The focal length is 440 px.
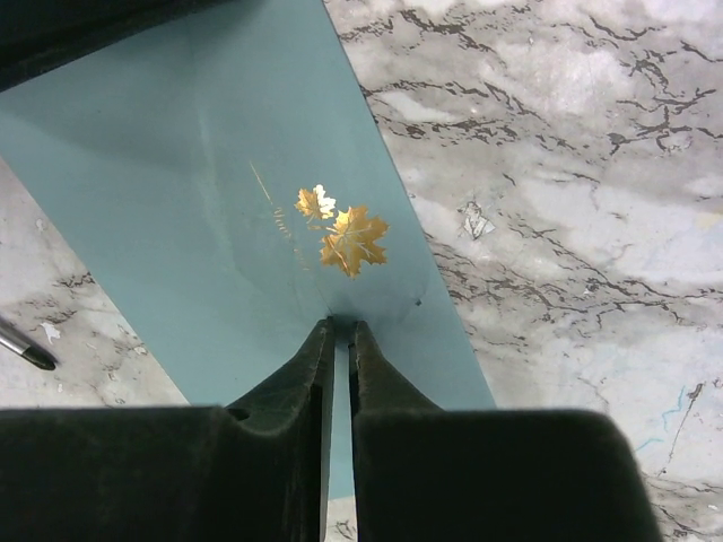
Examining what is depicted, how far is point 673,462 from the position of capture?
16.4 centimetres

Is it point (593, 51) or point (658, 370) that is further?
point (658, 370)

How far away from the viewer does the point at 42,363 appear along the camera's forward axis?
168 millimetres

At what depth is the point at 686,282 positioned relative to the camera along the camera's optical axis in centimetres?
13.4

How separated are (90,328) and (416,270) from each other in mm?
123

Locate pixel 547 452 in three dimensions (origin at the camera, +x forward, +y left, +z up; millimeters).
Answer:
(32, -13, -13)

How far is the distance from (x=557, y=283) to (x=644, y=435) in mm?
73

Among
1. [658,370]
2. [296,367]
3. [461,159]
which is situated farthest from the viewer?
[658,370]

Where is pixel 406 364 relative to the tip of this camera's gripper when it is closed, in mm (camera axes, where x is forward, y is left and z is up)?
(5, -20, -12)

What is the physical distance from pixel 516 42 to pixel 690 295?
9.4 centimetres

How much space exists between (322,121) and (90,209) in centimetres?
8.3

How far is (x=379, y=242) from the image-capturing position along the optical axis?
0.448 ft

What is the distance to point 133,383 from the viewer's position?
0.572ft

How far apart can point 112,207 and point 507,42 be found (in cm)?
12.7

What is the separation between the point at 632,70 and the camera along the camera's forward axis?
0.365ft

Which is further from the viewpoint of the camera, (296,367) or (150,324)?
(150,324)

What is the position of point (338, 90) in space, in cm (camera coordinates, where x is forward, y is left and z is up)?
(12.0, 0.7, 5.0)

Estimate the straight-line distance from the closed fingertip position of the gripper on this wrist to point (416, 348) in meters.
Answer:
0.024

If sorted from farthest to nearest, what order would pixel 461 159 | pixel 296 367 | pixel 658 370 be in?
pixel 658 370 → pixel 461 159 → pixel 296 367

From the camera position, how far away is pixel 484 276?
14.0 cm

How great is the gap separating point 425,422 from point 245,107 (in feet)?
0.374

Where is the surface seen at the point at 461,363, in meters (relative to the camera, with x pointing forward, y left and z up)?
(0.152, -0.033, -0.030)

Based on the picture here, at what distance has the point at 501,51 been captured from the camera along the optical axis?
0.369 ft

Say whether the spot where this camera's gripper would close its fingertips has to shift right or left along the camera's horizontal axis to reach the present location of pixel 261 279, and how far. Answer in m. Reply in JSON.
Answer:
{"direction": "left", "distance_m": 0.028}

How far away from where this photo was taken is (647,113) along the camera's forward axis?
0.378 feet

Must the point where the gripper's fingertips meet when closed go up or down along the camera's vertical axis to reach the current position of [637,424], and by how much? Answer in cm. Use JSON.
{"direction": "down", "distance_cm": 3.5}
